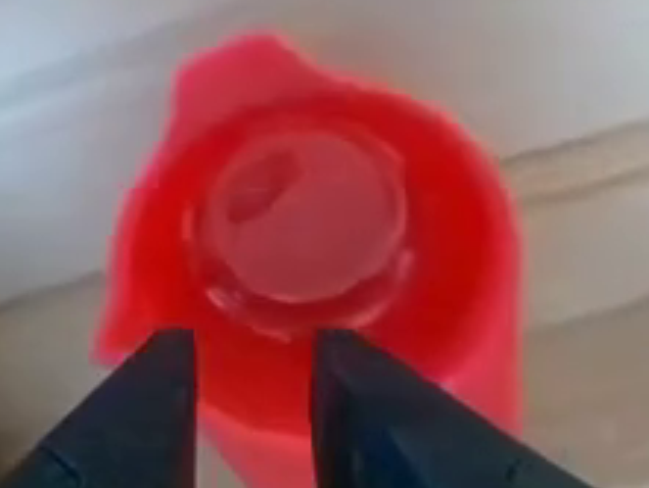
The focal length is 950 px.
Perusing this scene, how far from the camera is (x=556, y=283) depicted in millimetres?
180

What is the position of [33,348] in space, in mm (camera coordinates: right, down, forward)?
(-57, 20, 181)

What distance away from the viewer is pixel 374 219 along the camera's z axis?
16.0cm

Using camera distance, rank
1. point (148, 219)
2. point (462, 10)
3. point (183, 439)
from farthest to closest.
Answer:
point (462, 10), point (148, 219), point (183, 439)

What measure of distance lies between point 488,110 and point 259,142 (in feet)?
0.15

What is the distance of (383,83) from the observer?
169 mm

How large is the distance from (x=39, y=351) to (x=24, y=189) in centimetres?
3.2

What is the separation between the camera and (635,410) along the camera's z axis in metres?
0.19

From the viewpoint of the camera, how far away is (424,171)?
0.16 meters

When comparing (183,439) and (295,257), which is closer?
(183,439)

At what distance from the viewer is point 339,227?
16.0 centimetres

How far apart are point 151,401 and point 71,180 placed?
97 millimetres

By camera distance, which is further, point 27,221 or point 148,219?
point 27,221

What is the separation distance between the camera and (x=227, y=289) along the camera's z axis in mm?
162

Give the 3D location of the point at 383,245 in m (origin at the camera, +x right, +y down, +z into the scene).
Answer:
(0.009, 0.000, 0.161)

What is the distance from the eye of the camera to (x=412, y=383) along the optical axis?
9.3 centimetres

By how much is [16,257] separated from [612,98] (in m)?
0.11

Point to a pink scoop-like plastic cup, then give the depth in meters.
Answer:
(321,245), 0.161 meters
